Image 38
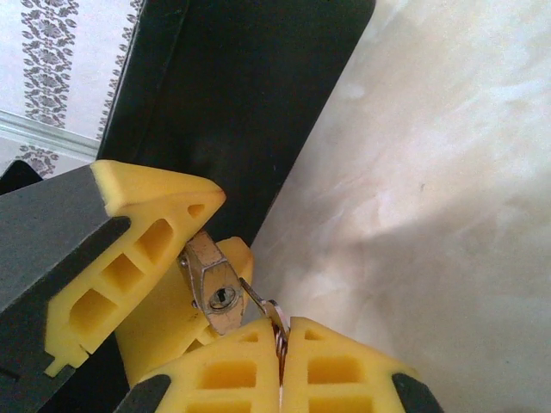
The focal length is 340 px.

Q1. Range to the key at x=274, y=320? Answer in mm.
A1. around 88 mm

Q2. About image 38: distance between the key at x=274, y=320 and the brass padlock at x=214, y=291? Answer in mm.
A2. around 22 mm

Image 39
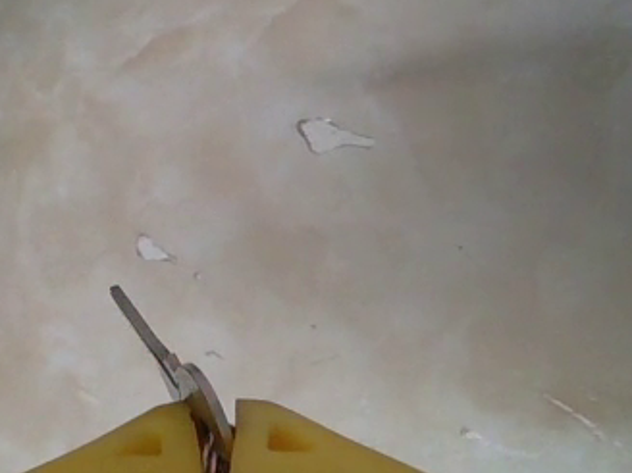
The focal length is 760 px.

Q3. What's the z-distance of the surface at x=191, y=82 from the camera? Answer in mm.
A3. around 166 mm

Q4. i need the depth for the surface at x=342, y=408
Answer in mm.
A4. around 156 mm

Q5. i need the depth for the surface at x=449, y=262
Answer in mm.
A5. around 143 mm

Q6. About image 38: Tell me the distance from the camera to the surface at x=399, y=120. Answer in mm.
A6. around 117 mm

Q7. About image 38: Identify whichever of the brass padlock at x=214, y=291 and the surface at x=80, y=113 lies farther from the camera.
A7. the surface at x=80, y=113

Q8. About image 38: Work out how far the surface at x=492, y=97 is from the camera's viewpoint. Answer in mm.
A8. around 90 mm

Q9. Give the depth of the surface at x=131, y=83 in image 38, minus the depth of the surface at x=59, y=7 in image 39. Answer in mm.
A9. -63 mm

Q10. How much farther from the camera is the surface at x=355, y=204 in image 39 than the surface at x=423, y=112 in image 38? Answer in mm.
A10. 42 mm

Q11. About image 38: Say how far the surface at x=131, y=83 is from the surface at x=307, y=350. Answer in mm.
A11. around 107 mm

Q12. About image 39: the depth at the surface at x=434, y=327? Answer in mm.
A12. around 146 mm

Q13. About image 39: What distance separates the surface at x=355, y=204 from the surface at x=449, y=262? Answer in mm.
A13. around 21 mm

